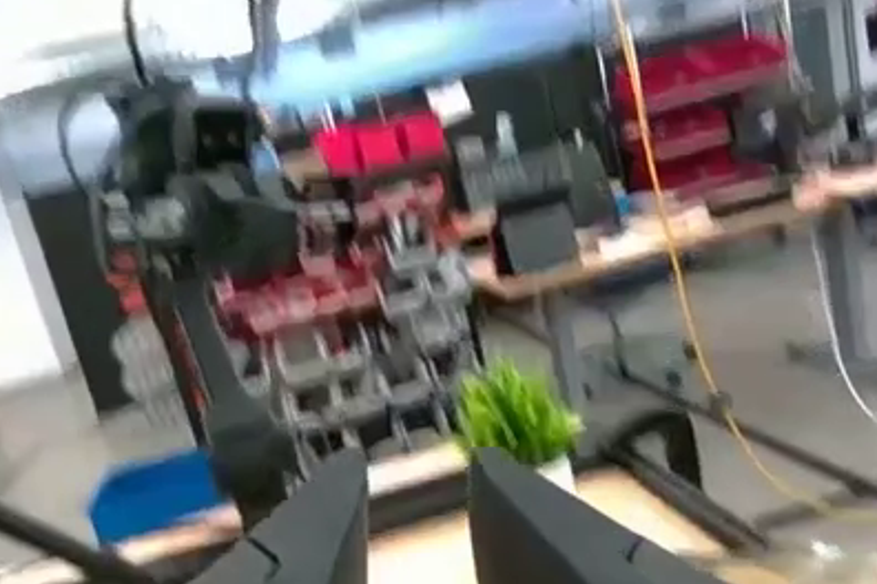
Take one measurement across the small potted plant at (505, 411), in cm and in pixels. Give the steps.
Physical size ≈ 10.6 cm
Edges: (461, 395), (577, 439)
Apparent size = √((577 - 461)² + (439 - 395)²) = 124 px
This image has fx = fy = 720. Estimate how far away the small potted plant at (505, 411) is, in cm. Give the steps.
Distance from the camera = focal length · physical size / apparent size = 720 · 10.6 / 124 = 61.5 cm
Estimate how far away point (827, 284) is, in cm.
279.3
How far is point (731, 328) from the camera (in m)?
3.72
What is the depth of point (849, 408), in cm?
259.3
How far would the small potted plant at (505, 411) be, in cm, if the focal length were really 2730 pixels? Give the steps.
Distance from the camera = focal length · physical size / apparent size = 2730 · 10.6 / 124 = 233.4 cm
